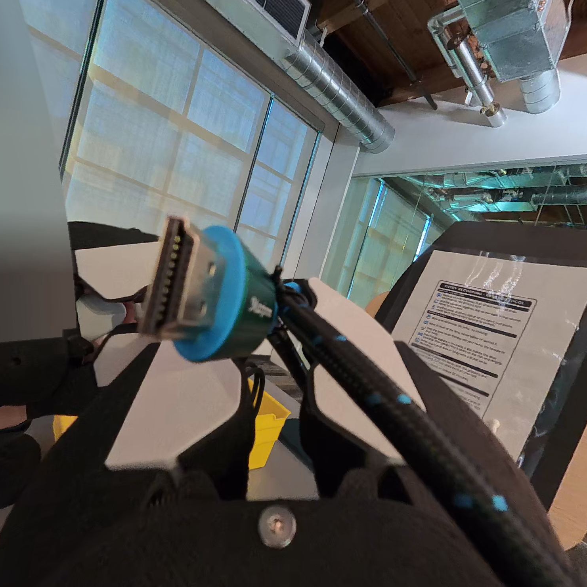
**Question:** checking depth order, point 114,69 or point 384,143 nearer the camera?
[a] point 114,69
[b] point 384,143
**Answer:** [a] point 114,69

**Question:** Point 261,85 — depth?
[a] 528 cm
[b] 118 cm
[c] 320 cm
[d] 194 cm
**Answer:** [c] 320 cm

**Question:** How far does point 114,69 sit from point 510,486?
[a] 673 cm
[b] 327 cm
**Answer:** [b] 327 cm

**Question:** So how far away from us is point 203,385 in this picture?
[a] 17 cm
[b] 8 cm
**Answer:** [b] 8 cm

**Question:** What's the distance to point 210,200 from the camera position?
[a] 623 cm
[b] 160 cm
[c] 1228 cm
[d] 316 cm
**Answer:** [d] 316 cm

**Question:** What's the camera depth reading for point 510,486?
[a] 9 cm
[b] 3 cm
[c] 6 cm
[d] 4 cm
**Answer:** [c] 6 cm

